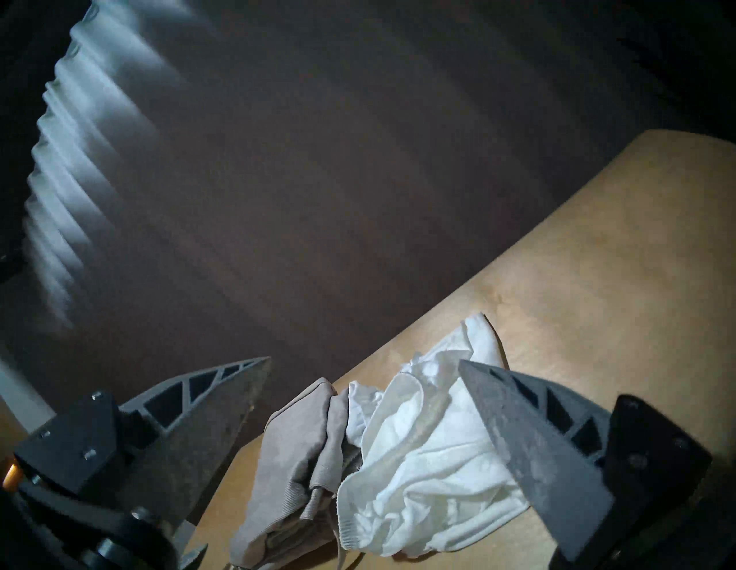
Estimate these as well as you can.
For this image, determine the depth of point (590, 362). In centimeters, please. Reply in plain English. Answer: 19.7 cm.
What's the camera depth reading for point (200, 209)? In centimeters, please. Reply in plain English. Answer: 107.2 cm or so.
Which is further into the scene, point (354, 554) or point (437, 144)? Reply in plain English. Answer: Point (437, 144) is deeper.
